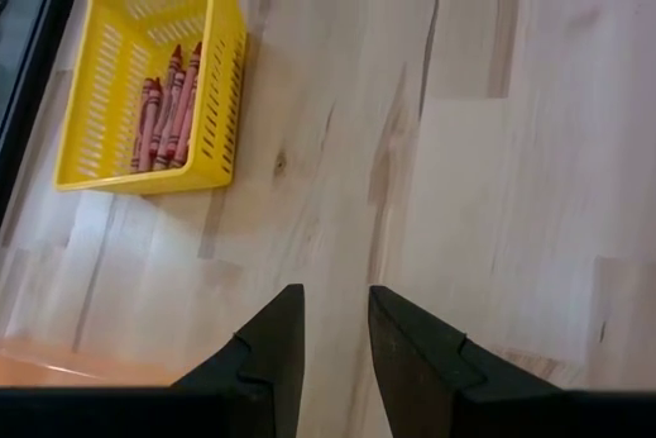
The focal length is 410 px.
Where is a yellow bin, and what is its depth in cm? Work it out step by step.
Location: (95, 120)
Edge pixels: (71, 90), (240, 100)
Size in the image = sqrt((240 - 71)^2 + (100 - 90)^2) = 169 px
Physical size: about 11.6 cm
Depth = focal length * physical size / size in the image = 410 * 11.6 / 169 = 28.1 cm
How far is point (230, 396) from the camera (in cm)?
3.5
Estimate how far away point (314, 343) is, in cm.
22.8
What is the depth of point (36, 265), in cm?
33.9
